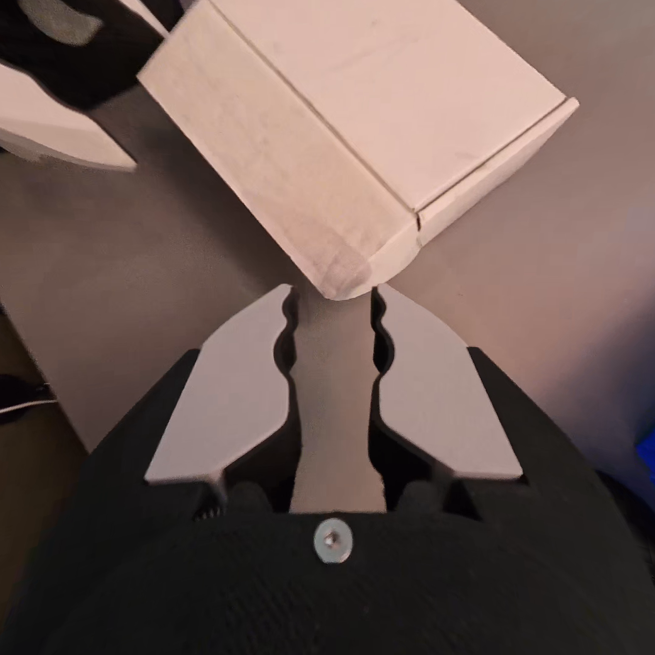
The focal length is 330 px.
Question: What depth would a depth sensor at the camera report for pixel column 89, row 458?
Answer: 7 centimeters.

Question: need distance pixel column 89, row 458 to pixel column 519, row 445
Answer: 9 centimeters.

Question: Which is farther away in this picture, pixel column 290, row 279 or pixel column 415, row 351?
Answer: Pixel column 290, row 279.

